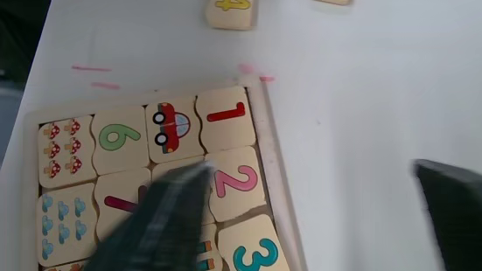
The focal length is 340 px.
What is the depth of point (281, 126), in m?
0.185
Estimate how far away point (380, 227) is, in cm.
17.0
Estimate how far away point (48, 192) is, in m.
0.168
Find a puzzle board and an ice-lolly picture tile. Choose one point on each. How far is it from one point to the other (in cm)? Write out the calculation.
Puzzle board: pixel (96, 154), depth ≈ 17.4 cm
Ice-lolly picture tile: pixel (222, 108), depth ≈ 18.3 cm
Difference in the image plane ≈ 6.8 cm
Depth difference = 18.3 - 17.4 = 0.9 cm
Total distance = √(difference in the image plane² + depth difference²) = √(6.8² + 0.9²) = 6.9 cm
